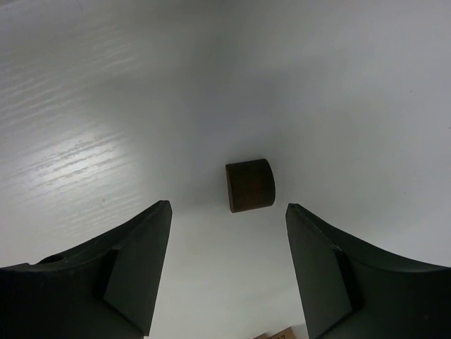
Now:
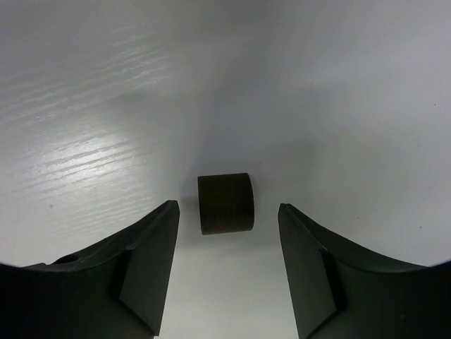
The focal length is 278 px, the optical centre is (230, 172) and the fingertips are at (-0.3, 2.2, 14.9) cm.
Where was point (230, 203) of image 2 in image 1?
[256, 184]
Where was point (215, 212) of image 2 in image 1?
[244, 192]
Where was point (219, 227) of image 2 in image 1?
[247, 204]
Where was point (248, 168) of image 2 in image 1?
[262, 152]
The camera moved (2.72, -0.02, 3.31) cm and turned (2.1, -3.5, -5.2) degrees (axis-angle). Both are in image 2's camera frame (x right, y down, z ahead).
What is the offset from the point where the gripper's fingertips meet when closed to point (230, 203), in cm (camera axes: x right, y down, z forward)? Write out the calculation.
Match in image 1: (256, 184)
Lens distortion: small
Corrected for the turn = (256, 184) rotated by (-2.1, 3.5, 5.2) degrees = (272, 197)
Parallax in x = 272 - 230 = 42 px
Pixels from centre = 272 - 230 = 42 px
Depth = (focal length * move right - pixels from centre * move ahead) / parallax = (278 * 2.72 - 42 * 3.31) / 42 = (756.16 - 139.02) / 42 = 617.14 / 42 = 14.7 cm
Right of the camera = (x - centre x) * depth / focal length = (230 - 230) * 14.7 / 278 = 0.0 cm
Down from the camera = (y - centre y) * depth / focal length = (203 - 172) * 14.7 / 278 = 1.6 cm
From the fingertips = (right, down, depth) - fingertips = (0.0, 1.6, 14.7) - (-0.3, 2.2, 14.9) = (0.3, -0.6, -0.2) cm
Between the fingers? yes
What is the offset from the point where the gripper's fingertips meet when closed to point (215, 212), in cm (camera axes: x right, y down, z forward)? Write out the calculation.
Match in image 1: (244, 192)
Lens distortion: small
Corrected for the turn = (244, 192) rotated by (-2.1, 3.5, 5.2) degrees = (259, 204)
Parallax in x = 259 - 215 = 44 px
Pixels from centre = 259 - 230 = 29 px
Depth = (focal length * move right - pixels from centre * move ahead) / parallax = (278 * 2.72 - 29 * 3.31) / 44 = (756.16 - 95.99) / 44 = 660.17 / 44 = 15.0 cm
Right of the camera = (x - centre x) * depth / focal length = (215 - 230) * 15.0 / 278 = -0.8 cm
Down from the camera = (y - centre y) * depth / focal length = (212 - 172) * 15.0 / 278 = 2.2 cm
From the fingertips = (right, down, depth) - fingertips = (-0.8, 2.2, 15.0) - (-0.3, 2.2, 14.9) = (-0.5, 0.0, 0.1) cm
Between the fingers? yes
